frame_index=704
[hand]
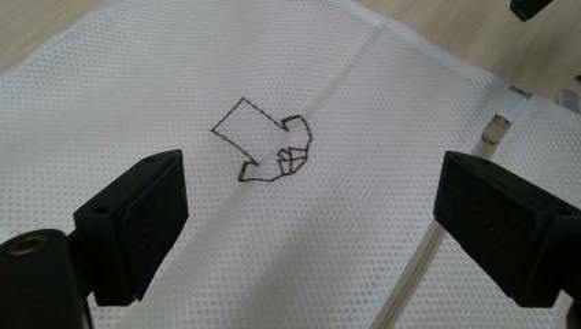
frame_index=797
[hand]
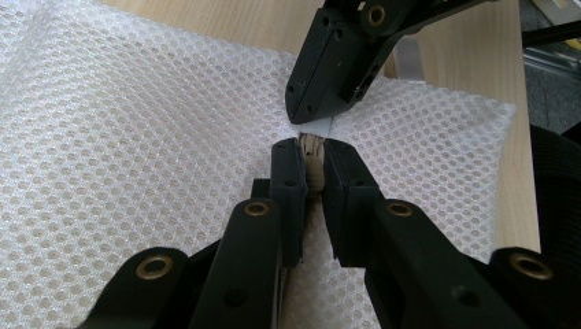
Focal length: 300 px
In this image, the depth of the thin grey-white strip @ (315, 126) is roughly 5 inches.
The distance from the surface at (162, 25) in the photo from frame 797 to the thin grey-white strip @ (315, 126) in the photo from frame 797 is 3 inches.
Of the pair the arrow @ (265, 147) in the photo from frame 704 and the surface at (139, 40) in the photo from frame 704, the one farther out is the surface at (139, 40) in the photo from frame 704.
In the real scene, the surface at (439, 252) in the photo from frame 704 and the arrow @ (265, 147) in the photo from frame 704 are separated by 5 inches, point to point.
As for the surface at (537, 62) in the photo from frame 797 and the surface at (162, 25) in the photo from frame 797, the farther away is the surface at (537, 62) in the photo from frame 797.
